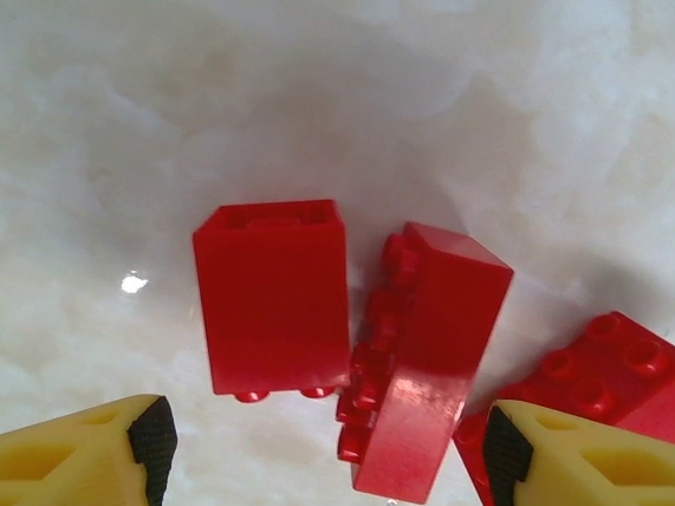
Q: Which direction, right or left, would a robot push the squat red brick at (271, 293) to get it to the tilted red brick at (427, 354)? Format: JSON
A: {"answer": "right"}
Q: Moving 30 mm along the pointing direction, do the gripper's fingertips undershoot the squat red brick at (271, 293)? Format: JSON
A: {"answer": false}
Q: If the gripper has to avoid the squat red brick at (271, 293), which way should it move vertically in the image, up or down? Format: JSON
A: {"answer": "down"}
